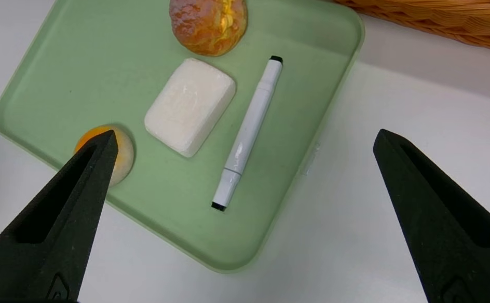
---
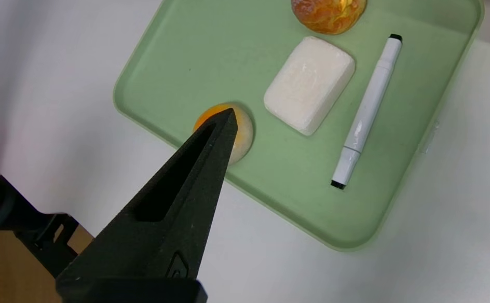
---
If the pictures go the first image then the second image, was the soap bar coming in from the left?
Yes.
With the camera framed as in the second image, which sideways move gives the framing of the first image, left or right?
Right.
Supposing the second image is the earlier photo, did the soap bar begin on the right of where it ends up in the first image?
Yes.
